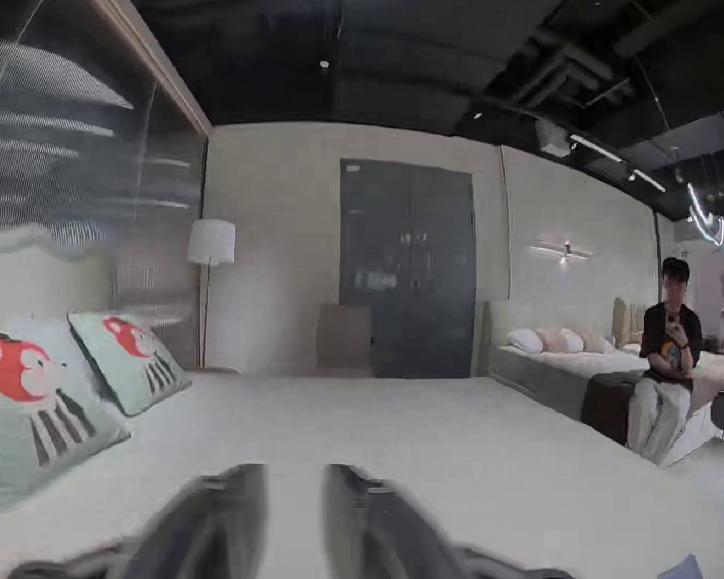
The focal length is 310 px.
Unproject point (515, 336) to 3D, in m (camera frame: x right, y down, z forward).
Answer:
(1.532, 0.409, 2.859)

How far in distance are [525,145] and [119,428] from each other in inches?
179.01

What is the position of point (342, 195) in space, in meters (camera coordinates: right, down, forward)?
(-0.164, -0.933, 3.026)

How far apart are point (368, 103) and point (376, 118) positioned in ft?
0.93

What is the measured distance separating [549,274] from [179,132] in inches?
160.80

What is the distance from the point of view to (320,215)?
2.98m

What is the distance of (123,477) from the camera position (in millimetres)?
401

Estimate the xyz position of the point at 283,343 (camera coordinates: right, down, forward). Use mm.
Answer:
(-743, 507, 2849)

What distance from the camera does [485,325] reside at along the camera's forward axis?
3.15 meters

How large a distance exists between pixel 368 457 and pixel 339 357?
141.9 centimetres

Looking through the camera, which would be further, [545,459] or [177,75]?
[177,75]

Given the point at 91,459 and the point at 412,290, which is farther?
the point at 412,290

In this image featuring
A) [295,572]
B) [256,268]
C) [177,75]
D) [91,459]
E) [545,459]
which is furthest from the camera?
[256,268]

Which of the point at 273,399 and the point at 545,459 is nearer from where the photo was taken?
the point at 545,459

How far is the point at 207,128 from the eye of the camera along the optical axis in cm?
269.0

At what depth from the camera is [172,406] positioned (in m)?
0.83

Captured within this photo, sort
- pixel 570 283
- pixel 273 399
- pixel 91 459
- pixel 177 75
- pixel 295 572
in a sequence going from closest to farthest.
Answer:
pixel 295 572
pixel 91 459
pixel 273 399
pixel 177 75
pixel 570 283

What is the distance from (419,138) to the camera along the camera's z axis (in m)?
3.19

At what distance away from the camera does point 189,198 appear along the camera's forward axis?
8.060 feet

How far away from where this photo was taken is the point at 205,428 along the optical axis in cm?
70.6

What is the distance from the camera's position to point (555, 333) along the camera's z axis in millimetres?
2812

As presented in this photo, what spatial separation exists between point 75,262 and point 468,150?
144.58 inches

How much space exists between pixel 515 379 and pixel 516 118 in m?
3.22
